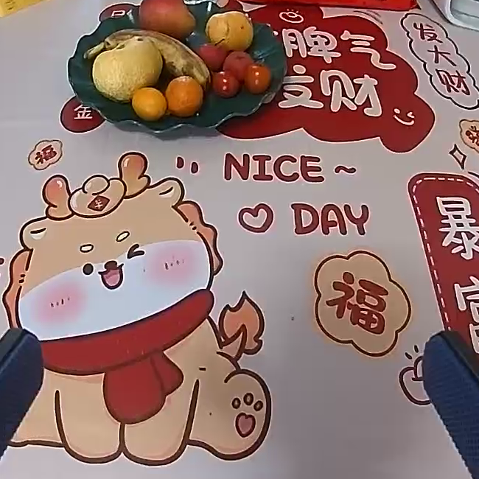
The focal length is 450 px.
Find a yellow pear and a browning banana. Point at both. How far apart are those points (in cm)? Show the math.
Yellow pear: pixel (231, 31), depth ≈ 47.7 cm
Browning banana: pixel (168, 53), depth ≈ 46.2 cm
Difference in the image plane ≈ 7.4 cm
Depth difference = 47.7 − 46.2 = 1.5 cm
Total distance = √(difference in the image plane² + depth difference²) = √(7.4² + 1.5²) = 7.6 cm
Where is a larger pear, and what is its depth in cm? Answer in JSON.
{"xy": [127, 71], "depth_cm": 42.1}
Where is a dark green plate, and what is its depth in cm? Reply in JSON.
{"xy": [90, 88], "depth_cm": 44.7}
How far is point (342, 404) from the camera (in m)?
0.296
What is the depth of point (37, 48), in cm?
53.4
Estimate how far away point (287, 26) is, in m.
0.573
